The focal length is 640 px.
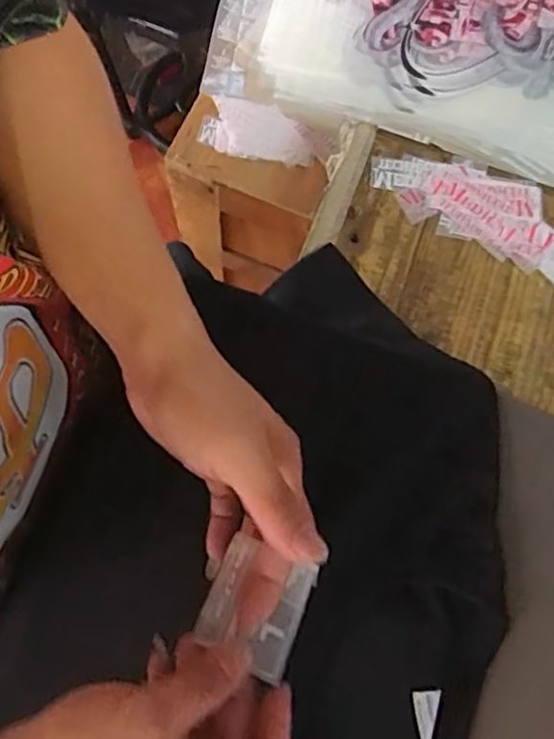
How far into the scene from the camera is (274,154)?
0.737 meters

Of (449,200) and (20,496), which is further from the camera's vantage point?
(449,200)

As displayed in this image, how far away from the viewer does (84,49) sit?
0.324 metres

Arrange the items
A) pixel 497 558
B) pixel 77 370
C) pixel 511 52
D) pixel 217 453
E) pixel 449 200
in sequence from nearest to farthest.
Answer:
1. pixel 217 453
2. pixel 497 558
3. pixel 77 370
4. pixel 449 200
5. pixel 511 52

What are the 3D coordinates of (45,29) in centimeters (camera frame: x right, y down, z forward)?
(-12.1, -17.6, 30.3)

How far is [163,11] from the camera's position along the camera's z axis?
3.184 ft

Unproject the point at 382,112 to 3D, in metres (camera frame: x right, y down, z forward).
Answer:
(0.131, -0.316, 0.744)

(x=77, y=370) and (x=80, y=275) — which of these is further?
(x=77, y=370)

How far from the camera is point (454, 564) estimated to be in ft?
1.420

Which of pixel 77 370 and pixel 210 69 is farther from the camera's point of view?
pixel 210 69

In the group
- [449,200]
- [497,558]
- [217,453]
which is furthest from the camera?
[449,200]

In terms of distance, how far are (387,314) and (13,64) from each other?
400mm

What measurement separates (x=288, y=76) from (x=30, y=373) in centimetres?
54.4

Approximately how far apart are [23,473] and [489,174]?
515 millimetres

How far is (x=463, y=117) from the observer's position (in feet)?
2.409

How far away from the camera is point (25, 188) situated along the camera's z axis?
1.043 ft

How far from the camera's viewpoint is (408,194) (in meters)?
0.644

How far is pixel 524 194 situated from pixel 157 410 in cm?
48.7

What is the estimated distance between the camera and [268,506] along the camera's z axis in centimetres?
30.9

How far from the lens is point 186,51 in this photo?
1.042 m

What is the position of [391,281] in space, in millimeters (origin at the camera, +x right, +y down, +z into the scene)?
(111, -88, 623)

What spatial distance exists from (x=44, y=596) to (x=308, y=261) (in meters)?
0.360

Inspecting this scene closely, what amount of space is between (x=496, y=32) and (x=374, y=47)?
0.526 feet
